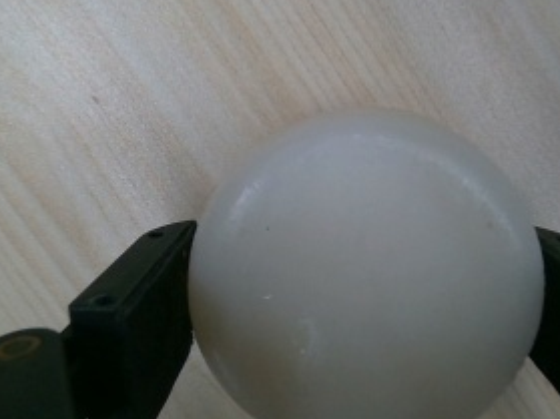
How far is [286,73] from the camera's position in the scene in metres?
0.103

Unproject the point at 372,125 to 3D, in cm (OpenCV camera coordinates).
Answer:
(1.5, -1.4, 7.1)

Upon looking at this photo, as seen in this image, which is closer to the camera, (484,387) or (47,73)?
(484,387)

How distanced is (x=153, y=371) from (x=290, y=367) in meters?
0.023

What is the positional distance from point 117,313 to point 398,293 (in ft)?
0.140

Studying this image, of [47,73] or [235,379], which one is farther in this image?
[47,73]

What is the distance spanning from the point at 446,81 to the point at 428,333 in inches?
2.40

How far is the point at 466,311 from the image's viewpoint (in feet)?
0.225

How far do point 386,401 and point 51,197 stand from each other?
93 mm

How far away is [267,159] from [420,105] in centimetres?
4.9

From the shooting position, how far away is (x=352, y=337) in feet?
0.231

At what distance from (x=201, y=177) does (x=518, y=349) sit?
0.078 metres

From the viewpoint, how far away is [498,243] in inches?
2.70

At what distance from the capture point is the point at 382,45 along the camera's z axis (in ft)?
0.328

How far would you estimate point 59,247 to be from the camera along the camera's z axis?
11.5cm

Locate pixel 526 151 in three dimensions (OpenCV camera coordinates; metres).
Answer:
(0.060, -0.014, 0.101)

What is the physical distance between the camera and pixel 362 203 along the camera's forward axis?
0.069 m

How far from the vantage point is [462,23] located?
0.320ft

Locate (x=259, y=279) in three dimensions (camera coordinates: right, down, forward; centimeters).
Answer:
(-0.3, 1.1, 7.1)

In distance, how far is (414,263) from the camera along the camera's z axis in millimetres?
68
